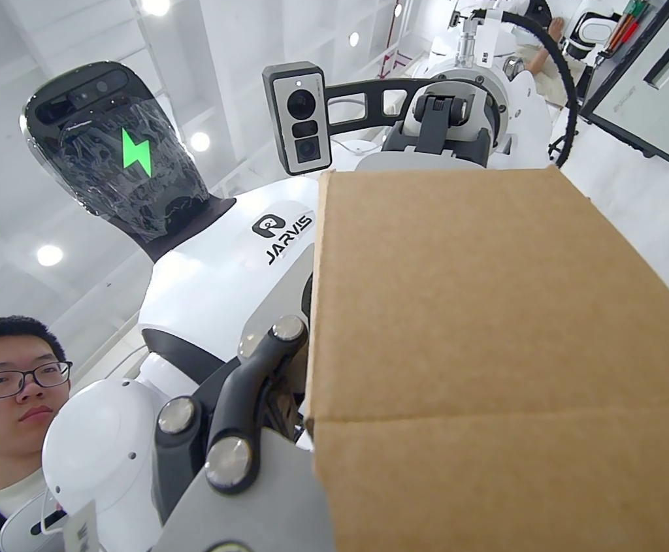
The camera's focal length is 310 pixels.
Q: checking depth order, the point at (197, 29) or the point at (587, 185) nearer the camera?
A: the point at (587, 185)
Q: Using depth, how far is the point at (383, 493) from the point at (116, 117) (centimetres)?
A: 48.3 centimeters
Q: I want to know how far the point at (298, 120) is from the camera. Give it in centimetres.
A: 20.5 centimeters
